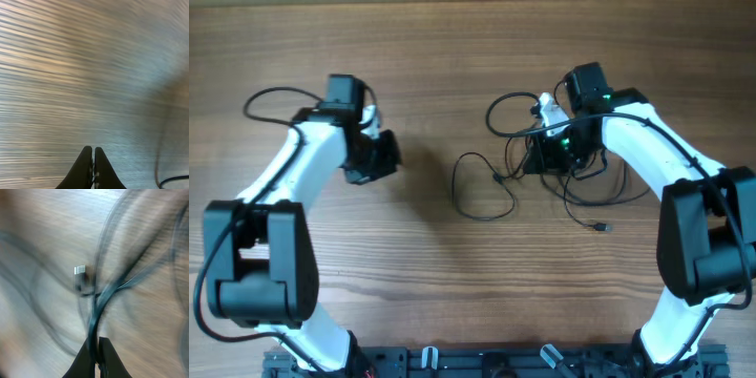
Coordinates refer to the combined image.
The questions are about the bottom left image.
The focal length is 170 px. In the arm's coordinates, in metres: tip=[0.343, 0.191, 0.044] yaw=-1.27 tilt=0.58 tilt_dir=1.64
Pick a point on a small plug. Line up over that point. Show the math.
Small plug: pixel (80, 270)
Going straight down, the gripper lands at: (135, 309)
Gap right in the image ≈ -0.056 m
Gap up in the image ≈ 0.025 m
Image right, in the arm's axes = (cos(yaw), sin(yaw)) = (cos(-1.27), sin(-1.27)) = (0.296, -0.955)
Image up, in the arm's axes = (-sin(yaw), cos(yaw)) = (0.955, 0.296)
Move = gap right * image right + gap up * image up = -0.056 * (0.296, -0.955) + 0.025 * (0.955, 0.296) = (0.007, 0.061) m
Goal = tip + move = (0.343, 0.191) + (0.007, 0.061) = (0.350, 0.252) m
Length of the move = sqrt(0.007^2 + 0.061^2) = 0.061 m
Lined up already (within 0.02 m)? 0.061 >= 0.02, so no
